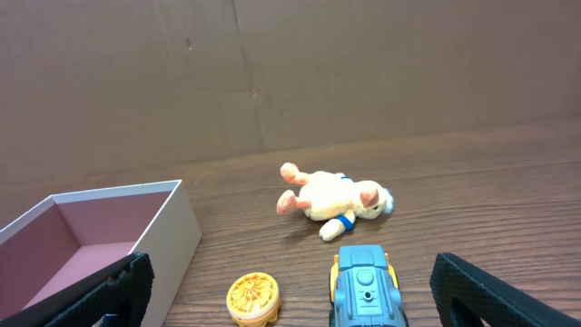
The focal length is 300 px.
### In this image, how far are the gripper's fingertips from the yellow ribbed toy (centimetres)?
21.2

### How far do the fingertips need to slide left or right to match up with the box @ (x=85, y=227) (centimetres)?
left by 29.1

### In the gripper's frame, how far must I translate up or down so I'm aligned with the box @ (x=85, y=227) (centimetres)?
down by 18.7

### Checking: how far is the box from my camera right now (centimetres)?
41.8

